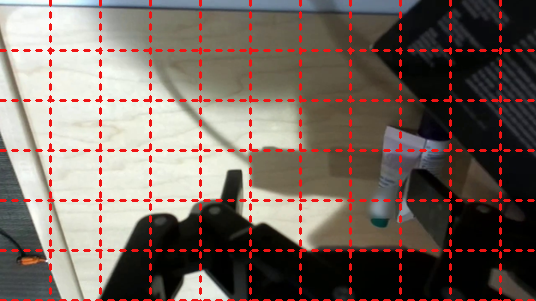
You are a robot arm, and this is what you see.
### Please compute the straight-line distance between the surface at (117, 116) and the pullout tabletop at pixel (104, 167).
about 41 mm

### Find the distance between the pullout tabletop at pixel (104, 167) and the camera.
about 216 mm

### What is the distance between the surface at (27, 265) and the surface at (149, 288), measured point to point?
about 1587 mm

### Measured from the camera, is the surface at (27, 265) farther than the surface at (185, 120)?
yep

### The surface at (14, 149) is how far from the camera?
about 211 mm

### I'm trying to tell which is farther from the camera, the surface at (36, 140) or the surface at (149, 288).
the surface at (36, 140)

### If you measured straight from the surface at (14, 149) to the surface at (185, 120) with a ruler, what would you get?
about 122 mm

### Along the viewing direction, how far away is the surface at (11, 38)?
about 184 mm

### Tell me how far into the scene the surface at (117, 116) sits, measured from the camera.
about 201 mm

